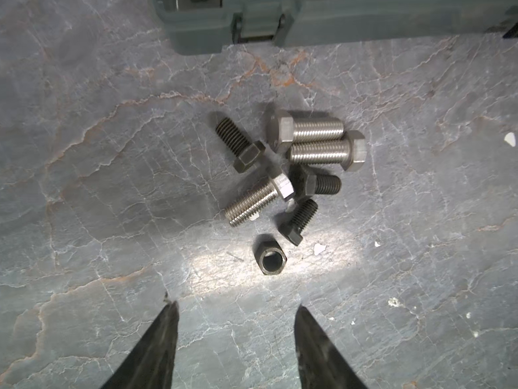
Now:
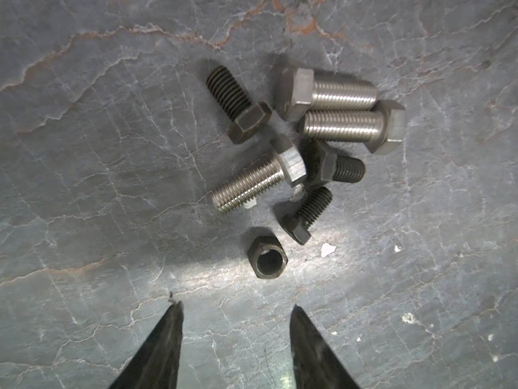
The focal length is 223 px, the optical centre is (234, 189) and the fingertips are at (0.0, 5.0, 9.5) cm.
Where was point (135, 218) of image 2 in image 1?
[167, 234]
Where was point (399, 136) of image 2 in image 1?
[362, 157]
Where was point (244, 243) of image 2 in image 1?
[251, 248]
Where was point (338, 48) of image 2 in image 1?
[313, 94]
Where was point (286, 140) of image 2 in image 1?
[278, 167]
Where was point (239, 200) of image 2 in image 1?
[245, 215]
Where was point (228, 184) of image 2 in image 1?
[236, 203]
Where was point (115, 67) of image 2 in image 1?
[148, 124]
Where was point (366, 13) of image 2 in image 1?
[331, 66]
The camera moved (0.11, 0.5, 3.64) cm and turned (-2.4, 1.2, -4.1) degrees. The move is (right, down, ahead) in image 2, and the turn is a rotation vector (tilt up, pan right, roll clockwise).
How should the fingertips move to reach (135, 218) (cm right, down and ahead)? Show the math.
Match in image 1: (167, 234)
Lens distortion: small
With the camera's turn undone = (167, 234) rotated by (2.4, -1.2, 4.1) degrees = (160, 220)
Shift in x = 160 - 135 = 25 px
Pixels from centre = 160 - 234 = -74 px
Depth = (focal length * move right - pixels from centre * move ahead) / shift = (223 * 0.11 - (-74) * 3.64) / 25 = (24.53 - (-269.36)) / 25 = 293.89 / 25 = 11.8 cm
Right of the camera = (x - centre x) * depth / focal length = (135 - 234) * 11.8 / 223 = -5.2 cm
Down from the camera = (y - centre y) * depth / focal length = (218 - 189) * 11.8 / 223 = 1.5 cm
From the fingertips = (right, down, depth) - fingertips = (-5.2, 1.5, 11.8) - (0.0, 5.0, 9.5) = (-5.2, -3.5, 2.3) cm
Between the fingers? no
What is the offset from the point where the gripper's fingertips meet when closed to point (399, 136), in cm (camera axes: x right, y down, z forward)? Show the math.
Match in image 1: (362, 157)
Lens distortion: small
With the camera's turn undone = (362, 157) rotated by (2.4, -1.2, 4.1) degrees = (359, 157)
Shift in x = 359 - 399 = -40 px
Pixels from centre = 359 - 234 = 125 px
Depth = (focal length * move right - pixels from centre * move ahead) / shift = (223 * 0.11 - 125 * 3.64) / (-40) = (24.53 - 455) / (-40) = -430.47 / (-40) = 10.8 cm
Right of the camera: about 8.0 cm
Down from the camera: about -2.4 cm
From the fingertips = (right, down, depth) - fingertips = (8.0, -2.4, 10.8) - (0.0, 5.0, 9.5) = (8.0, -7.4, 1.3) cm
Between the fingers? no
